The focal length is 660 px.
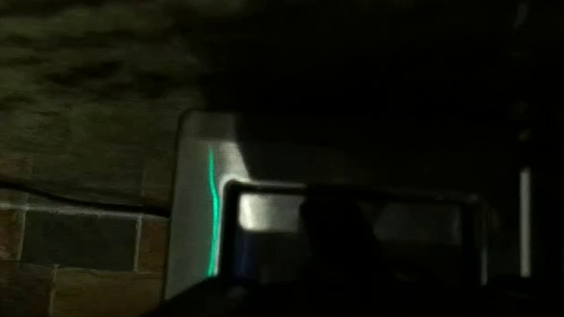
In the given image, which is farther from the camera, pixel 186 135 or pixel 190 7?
pixel 186 135

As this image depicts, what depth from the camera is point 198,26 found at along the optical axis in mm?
160

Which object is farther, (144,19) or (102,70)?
(102,70)

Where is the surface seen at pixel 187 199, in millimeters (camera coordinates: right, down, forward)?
(-26, 11, 178)

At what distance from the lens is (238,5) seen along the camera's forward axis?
148 mm

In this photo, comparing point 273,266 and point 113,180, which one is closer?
point 273,266

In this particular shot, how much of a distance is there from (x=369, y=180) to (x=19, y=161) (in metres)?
0.238

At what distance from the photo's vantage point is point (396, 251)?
0.563ft

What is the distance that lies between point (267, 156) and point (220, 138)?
0.014 m

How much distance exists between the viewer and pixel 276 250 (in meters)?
0.171

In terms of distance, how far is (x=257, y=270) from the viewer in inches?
6.70

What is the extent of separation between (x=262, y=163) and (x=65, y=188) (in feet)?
0.943

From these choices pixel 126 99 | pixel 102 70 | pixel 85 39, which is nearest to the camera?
pixel 85 39

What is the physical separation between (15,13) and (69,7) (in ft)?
0.050

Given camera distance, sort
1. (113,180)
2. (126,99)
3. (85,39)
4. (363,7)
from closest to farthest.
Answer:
1. (363,7)
2. (85,39)
3. (126,99)
4. (113,180)

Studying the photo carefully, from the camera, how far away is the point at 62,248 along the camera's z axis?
1.861ft

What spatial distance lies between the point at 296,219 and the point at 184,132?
0.131 ft

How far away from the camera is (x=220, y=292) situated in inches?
4.64

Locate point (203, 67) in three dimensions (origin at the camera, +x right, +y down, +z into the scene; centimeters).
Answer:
(-2.3, -2.6, 18.9)

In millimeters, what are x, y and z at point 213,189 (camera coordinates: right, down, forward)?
(-19, 8, 177)

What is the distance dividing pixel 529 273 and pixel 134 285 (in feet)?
1.469

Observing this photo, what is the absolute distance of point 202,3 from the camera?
147mm

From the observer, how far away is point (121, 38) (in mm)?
169
